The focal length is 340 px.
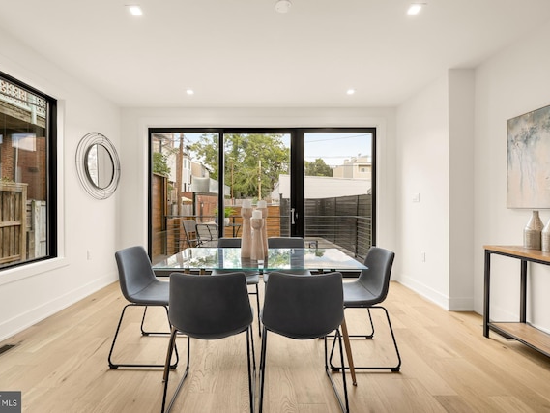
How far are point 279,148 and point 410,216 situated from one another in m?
2.05

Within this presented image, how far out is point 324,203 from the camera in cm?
510

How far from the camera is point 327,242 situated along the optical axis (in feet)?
16.8

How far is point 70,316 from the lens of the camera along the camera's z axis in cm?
321

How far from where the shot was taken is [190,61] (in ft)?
10.8

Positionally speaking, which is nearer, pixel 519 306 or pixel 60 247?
pixel 519 306

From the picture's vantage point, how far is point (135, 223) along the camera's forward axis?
191 inches

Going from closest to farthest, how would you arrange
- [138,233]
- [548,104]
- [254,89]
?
1. [548,104]
2. [254,89]
3. [138,233]

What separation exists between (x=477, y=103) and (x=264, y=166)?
2.74 metres

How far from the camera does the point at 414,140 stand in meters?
4.38

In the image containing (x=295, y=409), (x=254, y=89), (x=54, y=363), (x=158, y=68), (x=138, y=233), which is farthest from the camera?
(x=138, y=233)

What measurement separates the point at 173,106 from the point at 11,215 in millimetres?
2591

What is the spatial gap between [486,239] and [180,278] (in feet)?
10.2

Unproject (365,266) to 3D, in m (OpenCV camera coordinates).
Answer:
(0.63, 0.42, 2.38)

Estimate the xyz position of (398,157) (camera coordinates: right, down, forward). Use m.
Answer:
(1.75, -0.70, 4.85)

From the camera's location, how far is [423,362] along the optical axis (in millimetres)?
2390

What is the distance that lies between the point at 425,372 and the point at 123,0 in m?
3.25

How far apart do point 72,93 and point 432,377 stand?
4288 millimetres

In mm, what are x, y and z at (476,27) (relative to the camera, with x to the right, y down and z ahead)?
(1609, -1434, 2753)

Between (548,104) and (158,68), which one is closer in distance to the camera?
(548,104)

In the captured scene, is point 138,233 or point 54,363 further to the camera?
point 138,233

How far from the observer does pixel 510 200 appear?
3.00 m

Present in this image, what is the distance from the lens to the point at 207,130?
5000 mm
